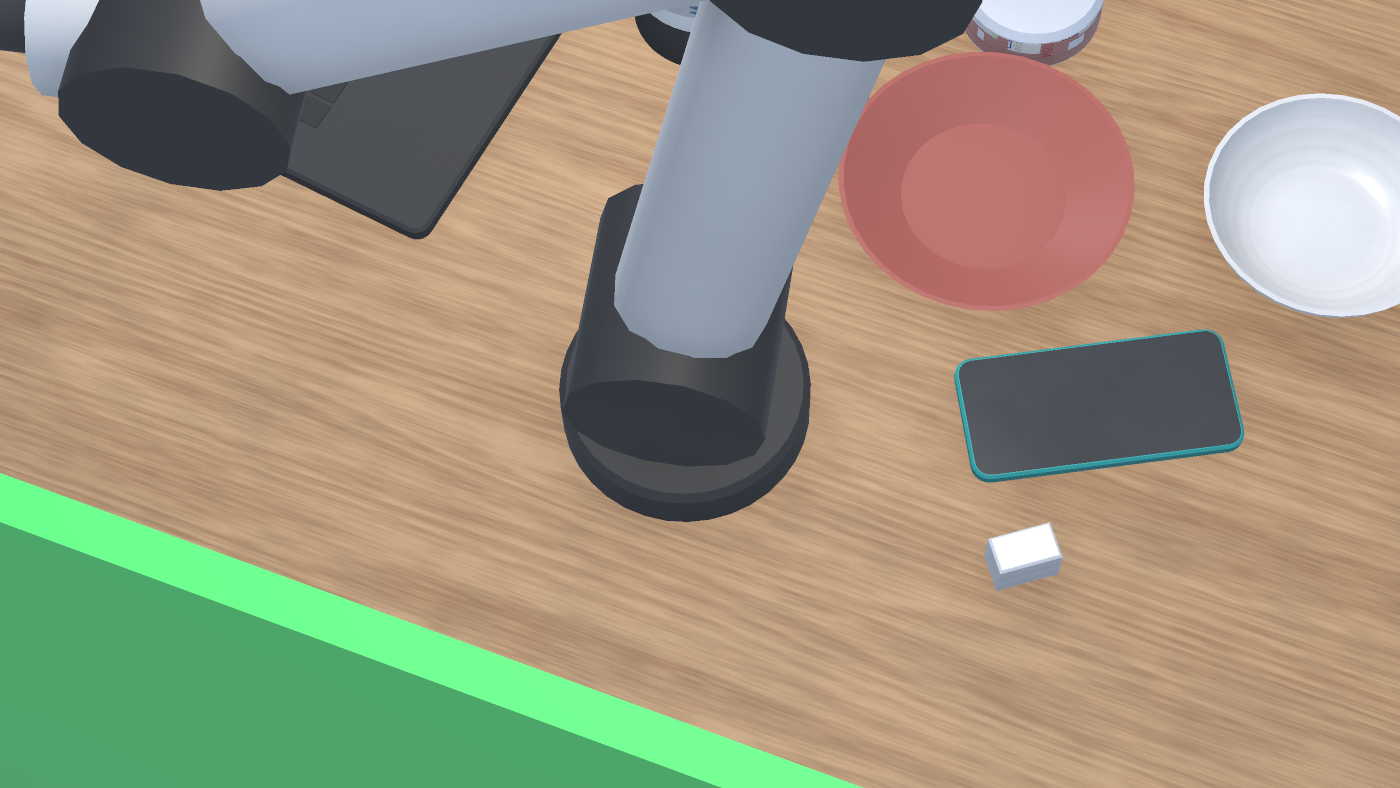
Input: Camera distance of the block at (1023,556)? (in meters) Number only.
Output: 1.42
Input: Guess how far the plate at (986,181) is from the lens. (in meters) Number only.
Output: 1.54
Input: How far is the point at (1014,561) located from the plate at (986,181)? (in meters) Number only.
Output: 0.25
